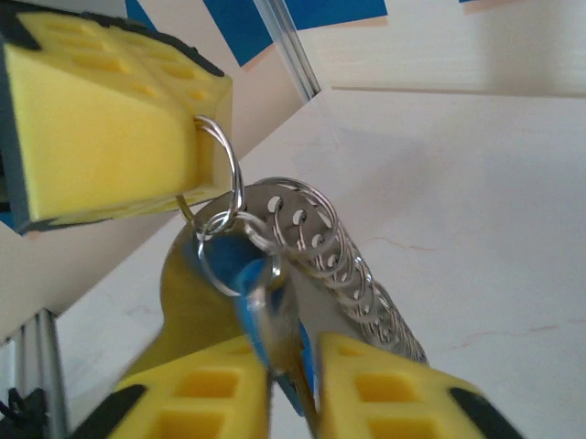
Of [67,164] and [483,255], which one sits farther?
[483,255]

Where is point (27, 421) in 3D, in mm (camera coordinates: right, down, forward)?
(-329, 251, 444)

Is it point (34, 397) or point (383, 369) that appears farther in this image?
point (34, 397)

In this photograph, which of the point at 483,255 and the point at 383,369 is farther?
the point at 483,255

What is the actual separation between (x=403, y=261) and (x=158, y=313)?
0.34m

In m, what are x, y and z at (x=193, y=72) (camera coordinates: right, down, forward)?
(-0.026, -0.039, 0.096)

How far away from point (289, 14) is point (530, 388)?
760 millimetres

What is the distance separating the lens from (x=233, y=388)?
2.82 inches

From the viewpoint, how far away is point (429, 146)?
50.1cm

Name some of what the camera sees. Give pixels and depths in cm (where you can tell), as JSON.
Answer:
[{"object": "keyring", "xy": [341, 265]}, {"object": "key", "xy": [255, 316], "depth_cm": 6.9}]

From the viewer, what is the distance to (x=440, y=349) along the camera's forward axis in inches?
12.09

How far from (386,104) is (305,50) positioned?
0.886 ft

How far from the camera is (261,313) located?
0.07 metres

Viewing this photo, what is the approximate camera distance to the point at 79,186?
74 mm

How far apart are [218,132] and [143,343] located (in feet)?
1.59

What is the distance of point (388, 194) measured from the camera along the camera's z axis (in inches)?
18.59

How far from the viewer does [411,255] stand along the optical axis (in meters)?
0.39

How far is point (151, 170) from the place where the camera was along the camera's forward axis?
0.236 ft
